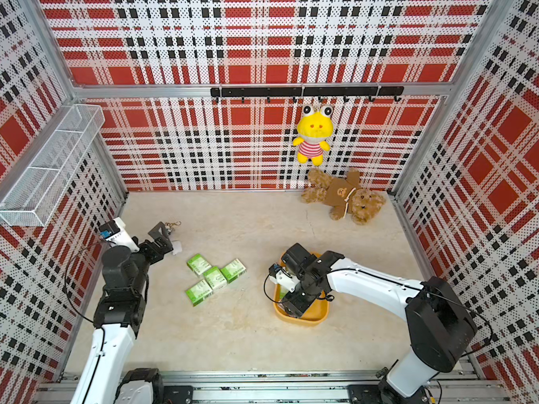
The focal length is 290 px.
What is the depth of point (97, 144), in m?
1.05
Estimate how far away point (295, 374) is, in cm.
82.1
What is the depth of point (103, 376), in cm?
45.8
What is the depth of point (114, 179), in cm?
117.1
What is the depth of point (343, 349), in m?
0.84
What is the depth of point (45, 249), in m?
0.81
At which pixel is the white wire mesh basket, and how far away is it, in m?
(31, 201), 0.697 m
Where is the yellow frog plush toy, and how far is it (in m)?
(311, 144), 0.999 m
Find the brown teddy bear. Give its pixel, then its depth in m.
(345, 197), 1.112 m
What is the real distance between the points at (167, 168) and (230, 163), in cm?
26.3
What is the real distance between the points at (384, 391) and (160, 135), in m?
1.03
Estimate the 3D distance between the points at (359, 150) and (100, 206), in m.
1.02
